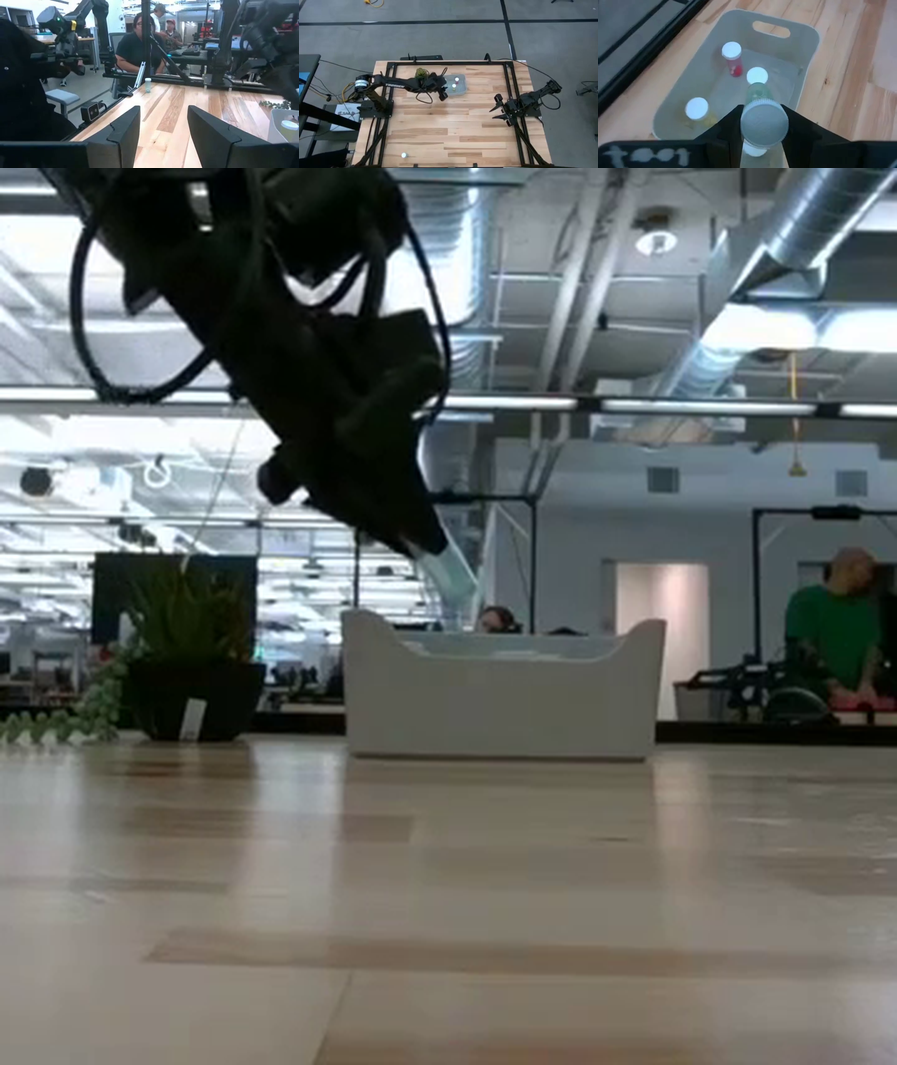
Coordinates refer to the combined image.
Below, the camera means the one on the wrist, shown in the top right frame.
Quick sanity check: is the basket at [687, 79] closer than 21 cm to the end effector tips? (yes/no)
Yes.
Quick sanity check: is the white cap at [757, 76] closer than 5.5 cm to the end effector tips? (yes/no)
No.
